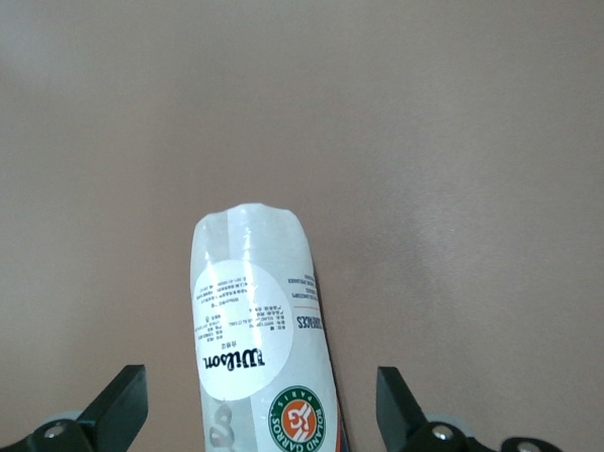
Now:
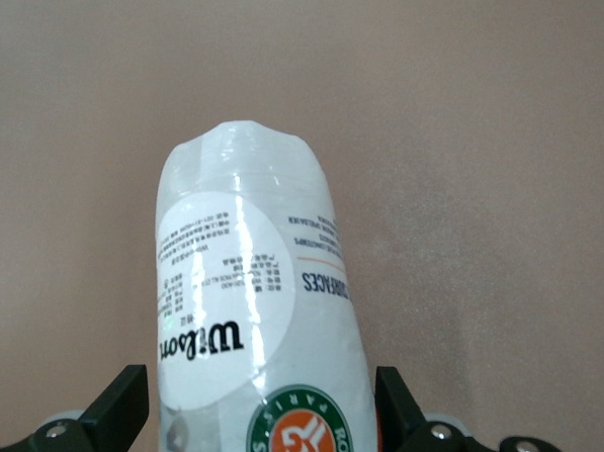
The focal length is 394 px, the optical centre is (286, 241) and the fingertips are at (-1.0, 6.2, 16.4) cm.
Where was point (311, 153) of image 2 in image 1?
[299, 224]
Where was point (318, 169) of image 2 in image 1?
[304, 238]
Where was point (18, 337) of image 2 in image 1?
[85, 326]
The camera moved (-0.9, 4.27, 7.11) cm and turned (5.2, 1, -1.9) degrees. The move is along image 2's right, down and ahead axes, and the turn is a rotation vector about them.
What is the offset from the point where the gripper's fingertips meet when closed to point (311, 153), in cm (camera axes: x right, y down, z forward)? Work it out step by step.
Match in image 1: (299, 224)
Lens distortion: small
With the camera's turn undone = (299, 224) rotated by (-5.2, -1, 1.9) degrees = (292, 260)
Disparity in y = 260 − 153 = 107 px
Pixels from centre = 260 − 241 = 19 px
Depth = (focal length × move down − pixels from centre × move ahead) ÷ disparity = (394 × 4.27 − 19 × 7.11) ÷ 107 = (1682.38 − 135.09) ÷ 107 = 1547.29 ÷ 107 = 14.5 cm
Right of the camera = (x − centre x) × depth ÷ focal length = (311 − 286) × 14.5 ÷ 394 = 0.9 cm
Down from the camera = (y − centre y) × depth ÷ focal length = (153 − 241) × 14.5 ÷ 394 = -3.2 cm
Offset = (right, down, depth) − fingertips = (0.9, -3.2, 14.5) − (-1.0, 6.2, 16.4) = (1.9, -9.4, -1.9) cm
Between the fingers? no
